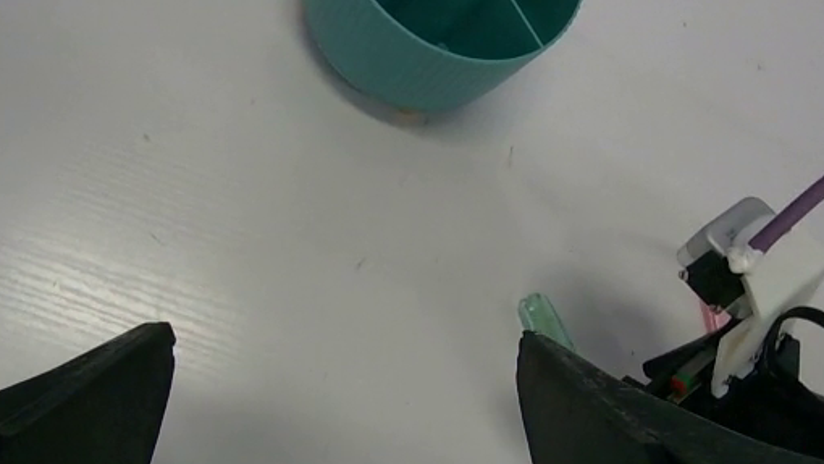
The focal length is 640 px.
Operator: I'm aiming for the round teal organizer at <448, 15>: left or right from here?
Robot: right
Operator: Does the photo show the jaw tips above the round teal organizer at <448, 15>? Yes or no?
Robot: no
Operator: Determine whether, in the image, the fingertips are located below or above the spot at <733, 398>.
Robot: above
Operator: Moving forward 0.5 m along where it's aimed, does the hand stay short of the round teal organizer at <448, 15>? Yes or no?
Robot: no
